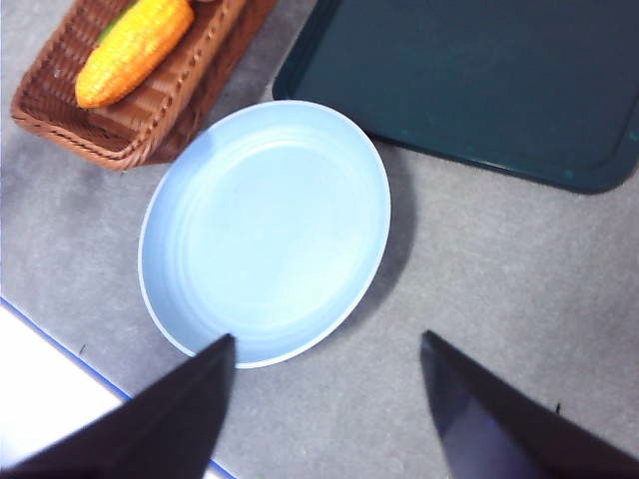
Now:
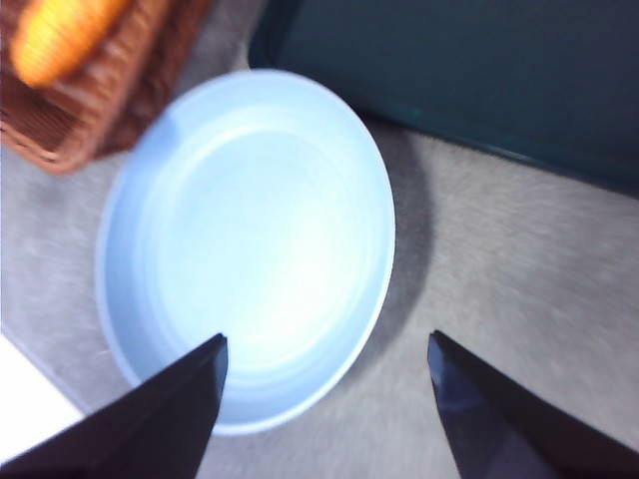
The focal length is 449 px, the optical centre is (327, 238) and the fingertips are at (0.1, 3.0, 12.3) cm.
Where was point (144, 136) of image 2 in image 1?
[183, 151]
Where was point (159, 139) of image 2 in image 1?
[198, 152]
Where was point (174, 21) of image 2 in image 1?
[218, 63]
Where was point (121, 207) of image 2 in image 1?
[161, 204]
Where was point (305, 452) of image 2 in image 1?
[313, 389]
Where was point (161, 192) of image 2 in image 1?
[196, 194]
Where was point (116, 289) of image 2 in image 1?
[153, 268]
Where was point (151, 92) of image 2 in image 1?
[194, 116]
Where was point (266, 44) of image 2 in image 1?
[287, 81]
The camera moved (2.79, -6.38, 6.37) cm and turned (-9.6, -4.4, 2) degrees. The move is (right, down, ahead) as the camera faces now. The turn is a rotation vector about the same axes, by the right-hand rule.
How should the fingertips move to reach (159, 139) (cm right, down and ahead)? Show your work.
Match in image 1: (198, 152)
Lens distortion: small
Corrected for the turn = (198, 152) rotated by (9.6, 4.4, -2) degrees = (225, 77)
Shift in x = 225 − 159 = 66 px
Pixels from centre = 225 − 327 = -102 px
Depth = (focal length × move right − pixels from centre × move ahead) / shift = (449 × 2.79 − (-102) × 6.37) / 66 = (1252.71 − (-649.74)) / 66 = 1902.45 / 66 = 28.8 cm
Right of the camera = (x − centre x) × depth / focal length = (159 − 327) × 28.8 / 449 = -10.8 cm
Down from the camera = (y − centre y) × depth / focal length = (139 − 238) × 28.8 / 449 = -6.4 cm
Offset = (right, down, depth) − fingertips = (-10.8, -6.4, 28.8) − (0.1, 3.0, 12.3) = (-10.9, -9.4, 16.5) cm
Between the fingers? no
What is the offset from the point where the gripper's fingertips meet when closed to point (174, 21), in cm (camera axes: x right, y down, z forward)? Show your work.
Match in image 1: (218, 63)
Lens distortion: small
Corrected for the turn = (218, 63) rotated by (9.6, 4.4, -2) degrees = (239, -23)
Shift in x = 239 − 174 = 65 px
Pixels from centre = 239 − 327 = -88 px
Depth = (focal length × move right − pixels from centre × move ahead) / shift = (449 × 2.79 − (-88) × 6.37) / 65 = (1252.71 − (-560.56)) / 65 = 1813.27 / 65 = 27.9 cm
Right of the camera ≈ -9.4 cm
Down from the camera ≈ -13.3 cm
Offset = (right, down, depth) − fingertips = (-9.4, -13.3, 27.9) − (0.1, 3.0, 12.3) = (-9.5, -16.3, 15.6) cm
Between the fingers? no
